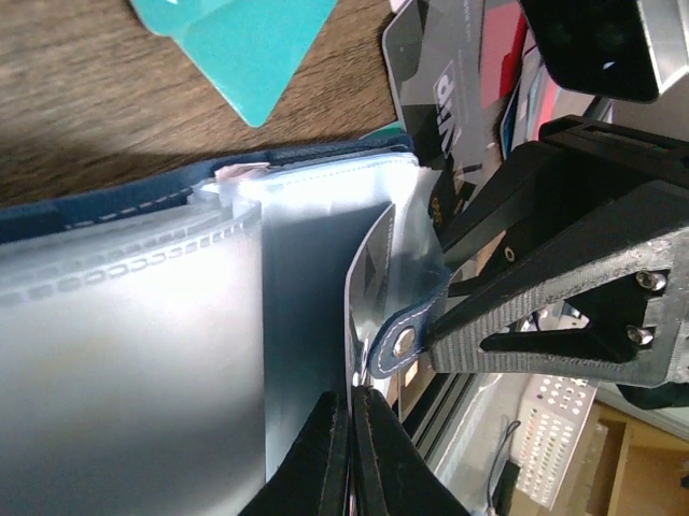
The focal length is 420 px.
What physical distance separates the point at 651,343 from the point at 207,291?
125 mm

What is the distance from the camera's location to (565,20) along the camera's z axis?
0.400 ft

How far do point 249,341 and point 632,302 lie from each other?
0.109m

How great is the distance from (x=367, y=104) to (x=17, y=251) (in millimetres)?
82

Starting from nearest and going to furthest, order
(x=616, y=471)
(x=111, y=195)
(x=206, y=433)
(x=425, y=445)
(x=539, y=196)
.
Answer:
1. (x=111, y=195)
2. (x=206, y=433)
3. (x=539, y=196)
4. (x=425, y=445)
5. (x=616, y=471)

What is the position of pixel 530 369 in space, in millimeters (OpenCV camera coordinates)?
(57, 34, 131)

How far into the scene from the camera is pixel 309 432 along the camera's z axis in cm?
7.0

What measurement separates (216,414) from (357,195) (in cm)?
6.0

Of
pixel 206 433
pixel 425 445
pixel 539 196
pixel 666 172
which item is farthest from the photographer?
pixel 425 445

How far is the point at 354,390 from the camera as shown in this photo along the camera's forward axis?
89 millimetres

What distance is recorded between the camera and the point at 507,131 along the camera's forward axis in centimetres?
20.7

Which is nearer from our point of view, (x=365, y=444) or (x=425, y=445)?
(x=365, y=444)

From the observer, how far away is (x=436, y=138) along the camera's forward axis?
14.4cm

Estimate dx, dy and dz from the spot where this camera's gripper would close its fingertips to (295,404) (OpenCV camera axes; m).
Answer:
(-0.015, 0.003, 0.016)

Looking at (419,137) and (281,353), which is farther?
(419,137)

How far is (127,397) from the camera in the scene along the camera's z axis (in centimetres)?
6.8

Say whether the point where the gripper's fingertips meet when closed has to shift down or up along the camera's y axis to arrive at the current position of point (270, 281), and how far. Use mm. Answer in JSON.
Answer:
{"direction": "up", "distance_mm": 31}

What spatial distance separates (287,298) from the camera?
9.7 cm

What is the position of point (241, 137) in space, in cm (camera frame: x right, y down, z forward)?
(-2.0, -2.3, 7.8)

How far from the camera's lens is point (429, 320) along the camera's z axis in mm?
123

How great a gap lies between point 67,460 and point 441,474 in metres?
0.282

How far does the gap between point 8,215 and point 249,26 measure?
1.87 inches

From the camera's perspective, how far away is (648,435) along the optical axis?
3366 millimetres

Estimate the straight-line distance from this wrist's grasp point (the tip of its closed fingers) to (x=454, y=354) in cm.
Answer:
4.3

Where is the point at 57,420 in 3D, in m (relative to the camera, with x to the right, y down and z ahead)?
(-0.043, 0.024, 0.062)

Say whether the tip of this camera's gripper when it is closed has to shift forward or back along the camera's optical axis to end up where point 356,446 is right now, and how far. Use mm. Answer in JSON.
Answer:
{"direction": "back", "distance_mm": 25}

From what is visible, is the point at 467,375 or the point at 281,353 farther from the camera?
the point at 467,375
